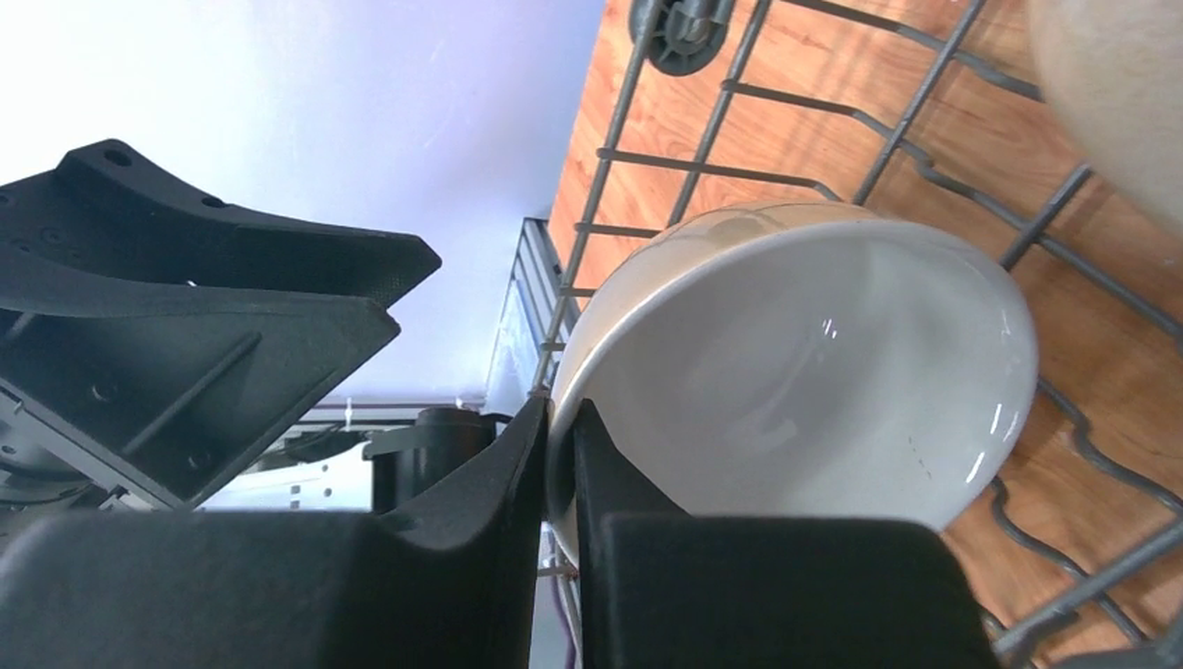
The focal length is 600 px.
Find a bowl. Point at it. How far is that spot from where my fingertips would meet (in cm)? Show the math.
Where the fingertips would meet: pixel (561, 410), depth ≈ 14.9 cm
Bowl: pixel (802, 356), depth ≈ 18.5 cm
Forward = object depth − fingertip depth = 18.5 − 14.9 = 3.6 cm
Right of the fingertips ≈ 7.3 cm
Down from the fingertips ≈ -1.2 cm
Total distance = √(forward² + right² + down²) = √(3.6² + 7.3² + (-1.2)²) = 8.2 cm
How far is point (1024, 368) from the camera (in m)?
0.137
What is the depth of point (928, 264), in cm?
13.9
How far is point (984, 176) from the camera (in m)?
0.177
